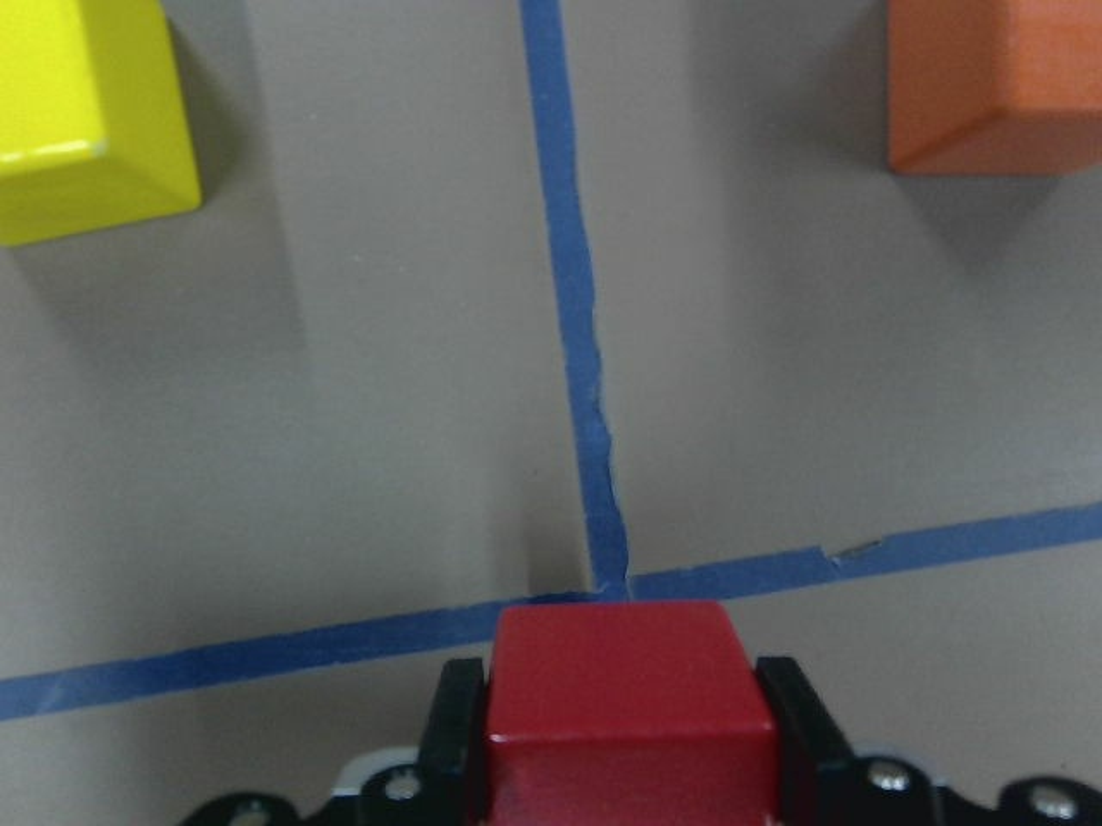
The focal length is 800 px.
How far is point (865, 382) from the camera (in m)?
0.204
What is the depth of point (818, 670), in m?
0.206
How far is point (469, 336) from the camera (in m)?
0.197
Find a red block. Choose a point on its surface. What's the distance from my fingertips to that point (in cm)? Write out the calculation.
Where the fingertips would meet: at (617, 702), depth ≈ 16.0 cm
Red block: at (624, 704), depth ≈ 13.8 cm
Ahead = object depth − fingertip depth = 13.8 − 16.0 = -2.2 cm
Right of the fingertips ≈ -0.1 cm
Down from the fingertips ≈ -0.8 cm
Total distance = √(ahead² + right² + down²) = √((-2.2)² + (-0.1)² + (-0.8)²) = 2.3 cm
